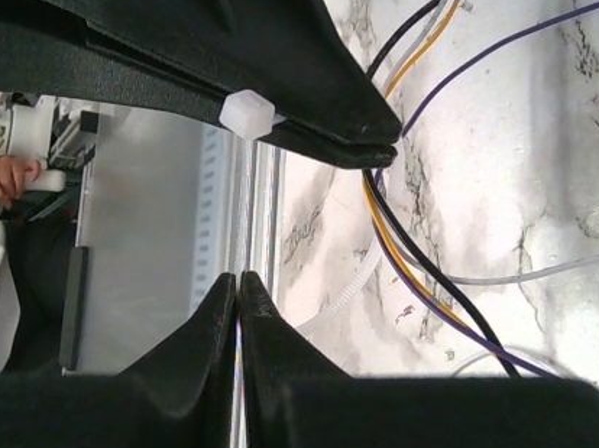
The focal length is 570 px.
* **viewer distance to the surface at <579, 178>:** 7.1 inches
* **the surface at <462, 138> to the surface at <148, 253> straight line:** 14.2 inches
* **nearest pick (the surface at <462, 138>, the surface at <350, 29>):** The surface at <462, 138>
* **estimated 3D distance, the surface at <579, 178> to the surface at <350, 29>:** 5.9 inches
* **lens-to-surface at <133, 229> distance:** 22.2 inches
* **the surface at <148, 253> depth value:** 20.3 inches
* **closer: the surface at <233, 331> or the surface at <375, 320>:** The surface at <233, 331>
